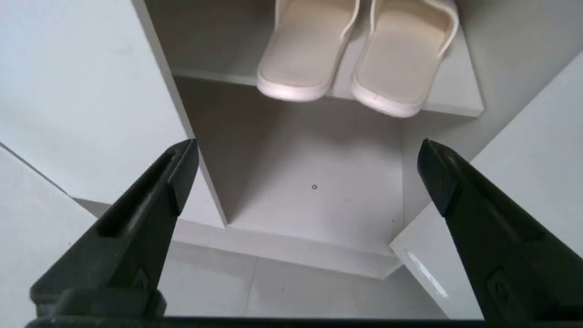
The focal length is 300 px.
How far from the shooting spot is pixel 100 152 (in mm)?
331

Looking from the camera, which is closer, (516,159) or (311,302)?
(516,159)

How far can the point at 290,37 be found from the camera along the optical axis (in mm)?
312

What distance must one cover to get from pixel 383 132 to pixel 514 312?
0.485m

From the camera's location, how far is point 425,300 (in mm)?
542

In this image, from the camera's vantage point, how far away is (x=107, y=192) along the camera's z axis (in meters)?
0.427

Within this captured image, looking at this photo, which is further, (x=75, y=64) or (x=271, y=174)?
(x=271, y=174)

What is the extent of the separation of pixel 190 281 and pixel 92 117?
37.8 cm

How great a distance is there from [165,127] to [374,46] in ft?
0.715

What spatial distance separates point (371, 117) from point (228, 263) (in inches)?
15.34

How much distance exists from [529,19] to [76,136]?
41.7 centimetres

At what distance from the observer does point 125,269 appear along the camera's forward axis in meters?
0.072

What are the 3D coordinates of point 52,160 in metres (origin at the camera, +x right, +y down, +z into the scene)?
(-0.299, -0.003, 0.373)

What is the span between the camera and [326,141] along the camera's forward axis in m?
0.527

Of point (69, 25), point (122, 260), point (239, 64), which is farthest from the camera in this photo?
point (239, 64)

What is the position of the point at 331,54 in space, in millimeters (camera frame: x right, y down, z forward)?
(42, -110, 297)

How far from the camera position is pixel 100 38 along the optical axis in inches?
8.00

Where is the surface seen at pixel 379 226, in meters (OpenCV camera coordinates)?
(0.137, 0.096, 0.451)

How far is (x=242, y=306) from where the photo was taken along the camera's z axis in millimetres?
532

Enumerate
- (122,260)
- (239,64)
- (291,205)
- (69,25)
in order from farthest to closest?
(291,205) > (239,64) > (69,25) > (122,260)

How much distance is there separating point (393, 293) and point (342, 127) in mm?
322

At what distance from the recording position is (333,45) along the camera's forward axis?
0.305 meters

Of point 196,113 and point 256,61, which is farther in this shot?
point 196,113
